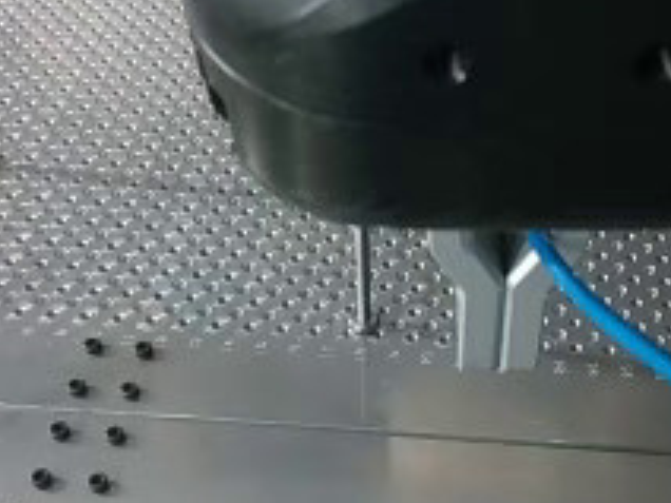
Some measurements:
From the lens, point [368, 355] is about 22.6 inches away.
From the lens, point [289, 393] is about 21.9 inches away.
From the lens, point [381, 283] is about 24.3 inches away.
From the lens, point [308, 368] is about 22.5 inches away.
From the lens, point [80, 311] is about 23.9 inches away.
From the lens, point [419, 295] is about 23.9 inches away.
